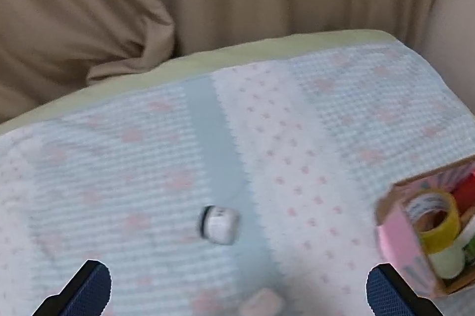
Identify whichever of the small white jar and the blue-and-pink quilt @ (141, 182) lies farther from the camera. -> the blue-and-pink quilt
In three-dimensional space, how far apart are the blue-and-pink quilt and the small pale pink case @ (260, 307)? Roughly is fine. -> ~30 centimetres
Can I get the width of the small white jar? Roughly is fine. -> ~6 centimetres
